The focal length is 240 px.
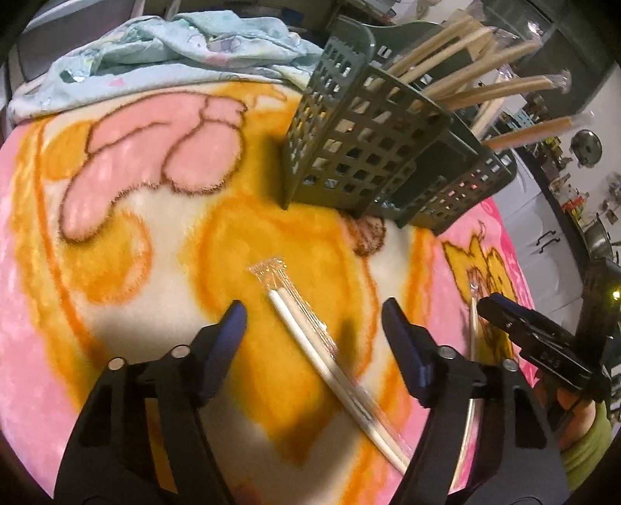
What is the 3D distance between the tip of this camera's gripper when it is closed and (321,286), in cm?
1.8

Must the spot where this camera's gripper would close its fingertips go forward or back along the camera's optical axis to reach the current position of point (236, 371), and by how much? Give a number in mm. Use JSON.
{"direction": "back", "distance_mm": 30}

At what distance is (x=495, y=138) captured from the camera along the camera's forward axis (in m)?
0.117

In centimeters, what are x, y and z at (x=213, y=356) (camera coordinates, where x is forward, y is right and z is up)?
(7.4, -3.4, -3.8)

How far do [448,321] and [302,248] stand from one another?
0.144 m

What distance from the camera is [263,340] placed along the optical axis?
0.113 metres

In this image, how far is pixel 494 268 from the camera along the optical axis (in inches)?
10.83

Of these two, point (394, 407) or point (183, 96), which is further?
point (183, 96)

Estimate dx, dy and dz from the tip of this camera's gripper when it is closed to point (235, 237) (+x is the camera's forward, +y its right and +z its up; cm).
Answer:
(0.3, -4.3, 4.0)

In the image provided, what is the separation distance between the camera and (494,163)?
13.7 cm

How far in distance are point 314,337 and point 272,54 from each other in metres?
0.305

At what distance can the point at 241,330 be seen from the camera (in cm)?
10.2

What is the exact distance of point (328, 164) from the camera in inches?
5.35

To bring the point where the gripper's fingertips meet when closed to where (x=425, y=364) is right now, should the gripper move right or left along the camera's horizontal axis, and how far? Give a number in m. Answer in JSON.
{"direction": "right", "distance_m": 0.040}

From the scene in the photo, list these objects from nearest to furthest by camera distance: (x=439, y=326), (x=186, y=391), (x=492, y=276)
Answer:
1. (x=186, y=391)
2. (x=439, y=326)
3. (x=492, y=276)

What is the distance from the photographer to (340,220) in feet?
0.574

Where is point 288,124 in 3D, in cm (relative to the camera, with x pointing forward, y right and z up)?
(20.9, -2.1, 11.9)

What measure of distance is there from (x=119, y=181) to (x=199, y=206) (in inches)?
2.42

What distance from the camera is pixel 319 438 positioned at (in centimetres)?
9.7

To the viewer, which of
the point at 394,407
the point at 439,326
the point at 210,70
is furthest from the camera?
the point at 210,70

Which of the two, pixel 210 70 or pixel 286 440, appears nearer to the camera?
pixel 286 440

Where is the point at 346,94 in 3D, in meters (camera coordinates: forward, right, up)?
(0.094, 0.017, 0.070)

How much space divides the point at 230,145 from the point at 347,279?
5.16 inches

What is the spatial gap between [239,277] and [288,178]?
76mm

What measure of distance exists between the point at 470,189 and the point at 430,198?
0.044 meters

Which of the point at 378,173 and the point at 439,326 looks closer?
the point at 378,173

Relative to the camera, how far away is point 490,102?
153 mm
